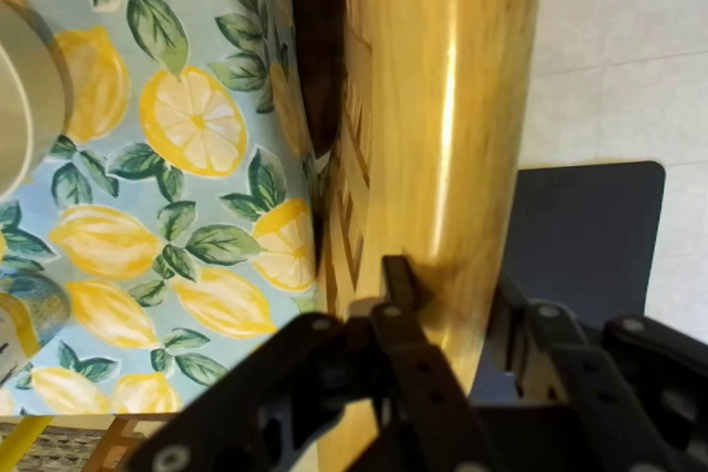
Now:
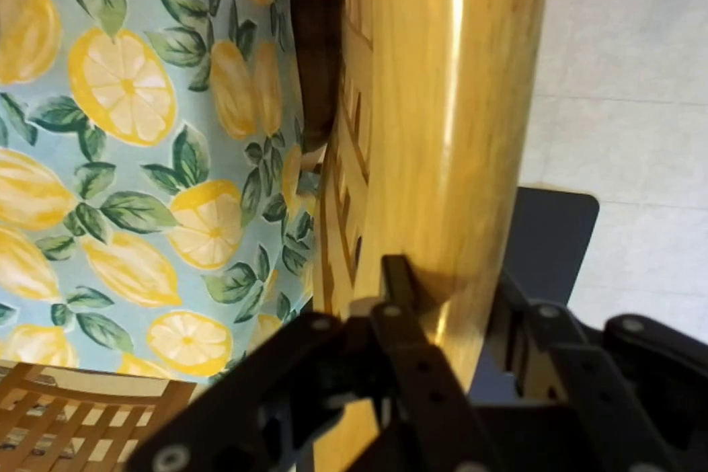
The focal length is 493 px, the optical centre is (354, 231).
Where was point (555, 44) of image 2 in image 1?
[587, 14]
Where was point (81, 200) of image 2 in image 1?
[166, 242]
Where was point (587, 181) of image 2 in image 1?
[647, 147]
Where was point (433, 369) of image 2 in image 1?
on the gripper
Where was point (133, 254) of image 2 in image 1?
[222, 287]
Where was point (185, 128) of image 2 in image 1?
[258, 152]
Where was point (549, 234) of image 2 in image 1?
[616, 210]
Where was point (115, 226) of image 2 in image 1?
[202, 263]
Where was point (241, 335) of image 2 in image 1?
hidden
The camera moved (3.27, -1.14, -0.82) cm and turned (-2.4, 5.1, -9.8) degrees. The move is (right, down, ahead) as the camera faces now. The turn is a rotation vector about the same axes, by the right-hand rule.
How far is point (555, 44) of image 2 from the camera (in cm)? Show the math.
Same point in image 1: (587, 14)
Lens distortion: small
Without the rotation = (587, 14) rotated by (2.4, -5.1, 9.8) degrees = (573, 37)
Parallax in x = 573 − 555 = 18 px
Pixels from centre = 573 − 354 = 219 px
Depth = (focal length × move right − pixels from centre × move ahead) / parallax = (493 × 3.27 − 219 × (-0.82)) / 18 = (1612.11 − (-179.58)) / 18 = 1791.69 / 18 = 99.5 cm
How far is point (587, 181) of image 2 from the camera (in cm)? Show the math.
Same point in image 1: (647, 147)
Lens distortion: small
Without the rotation = (647, 147) rotated by (2.4, -5.1, 9.8) degrees = (603, 176)
Parallax in x = 603 − 587 = 16 px
Pixels from centre = 603 − 354 = 249 px
Depth = (focal length × move right − pixels from centre × move ahead) / parallax = (493 × 3.27 − 249 × (-0.82)) / 16 = (1612.11 − (-204.18)) / 16 = 1816.29 / 16 = 113.5 cm
